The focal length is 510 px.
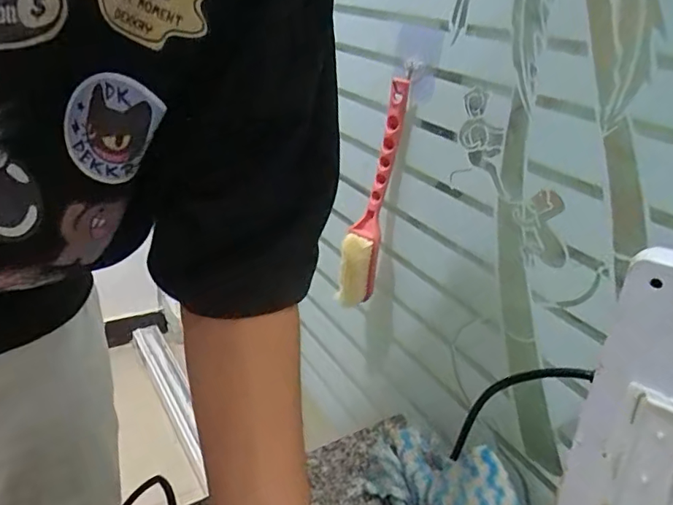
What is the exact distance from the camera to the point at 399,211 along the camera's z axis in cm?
47.8

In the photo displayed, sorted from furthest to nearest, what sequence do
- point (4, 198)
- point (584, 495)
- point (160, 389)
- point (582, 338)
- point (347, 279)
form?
point (160, 389), point (347, 279), point (582, 338), point (584, 495), point (4, 198)

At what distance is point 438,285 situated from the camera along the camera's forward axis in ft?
1.468

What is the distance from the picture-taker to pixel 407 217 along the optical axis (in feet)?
1.532

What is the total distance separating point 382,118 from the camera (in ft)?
1.486

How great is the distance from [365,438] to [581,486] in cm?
17.6

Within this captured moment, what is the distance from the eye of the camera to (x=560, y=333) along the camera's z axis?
354 millimetres

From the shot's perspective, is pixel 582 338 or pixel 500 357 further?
pixel 500 357

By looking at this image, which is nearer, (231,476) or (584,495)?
(231,476)

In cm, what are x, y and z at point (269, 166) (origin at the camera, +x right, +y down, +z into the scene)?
(-3.9, -5.0, 29.8)

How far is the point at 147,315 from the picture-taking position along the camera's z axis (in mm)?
1718

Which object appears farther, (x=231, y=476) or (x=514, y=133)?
(x=514, y=133)

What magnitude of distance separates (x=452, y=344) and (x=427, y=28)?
0.861 feet

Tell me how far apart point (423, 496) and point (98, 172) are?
28.7 centimetres

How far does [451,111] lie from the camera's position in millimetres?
403

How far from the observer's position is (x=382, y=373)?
54.2 cm

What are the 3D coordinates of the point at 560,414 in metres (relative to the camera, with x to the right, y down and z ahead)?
(0.157, 0.114, 0.361)

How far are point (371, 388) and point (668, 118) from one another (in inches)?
14.86

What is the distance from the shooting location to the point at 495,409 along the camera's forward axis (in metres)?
0.415

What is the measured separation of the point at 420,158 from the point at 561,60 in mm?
144

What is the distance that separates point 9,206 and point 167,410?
4.196ft

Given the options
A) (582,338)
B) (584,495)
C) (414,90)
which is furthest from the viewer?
(414,90)

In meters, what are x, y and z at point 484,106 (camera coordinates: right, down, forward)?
(0.108, -0.107, 0.375)
